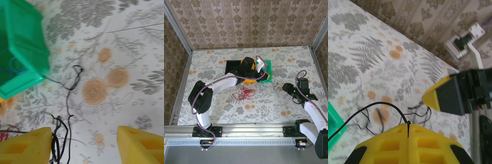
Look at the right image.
Of point (406,133) and point (395,23), which one is farther from the camera?
Answer:
point (395,23)
Depth reading at point (425,44)?
Answer:
~58.7 cm
Point (424,57) and point (352,106): which of them is farther from the lens?
Answer:
point (424,57)
What's the depth of point (360,19) in this frame?
Answer:
~45.5 cm
camera to point (482,116) distance pls
Answer:
~44.9 cm
